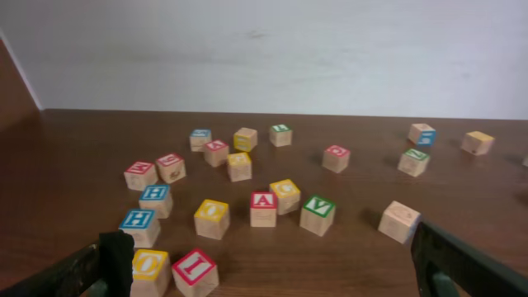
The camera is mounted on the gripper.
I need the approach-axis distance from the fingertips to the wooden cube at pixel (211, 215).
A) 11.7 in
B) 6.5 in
B
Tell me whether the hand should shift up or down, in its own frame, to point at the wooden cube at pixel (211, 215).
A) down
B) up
A
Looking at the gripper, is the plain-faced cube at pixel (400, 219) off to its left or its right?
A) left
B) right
B
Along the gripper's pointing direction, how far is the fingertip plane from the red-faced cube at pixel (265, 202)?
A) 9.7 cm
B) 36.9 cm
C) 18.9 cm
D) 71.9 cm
C
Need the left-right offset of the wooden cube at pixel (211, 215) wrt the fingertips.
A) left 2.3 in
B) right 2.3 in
A
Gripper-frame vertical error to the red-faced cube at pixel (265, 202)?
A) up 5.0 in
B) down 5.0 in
B
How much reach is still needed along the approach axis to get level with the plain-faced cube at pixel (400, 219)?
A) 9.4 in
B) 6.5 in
B
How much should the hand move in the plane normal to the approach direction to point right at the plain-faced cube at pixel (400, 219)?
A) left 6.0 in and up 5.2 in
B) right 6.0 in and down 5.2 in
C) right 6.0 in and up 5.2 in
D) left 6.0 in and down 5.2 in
B
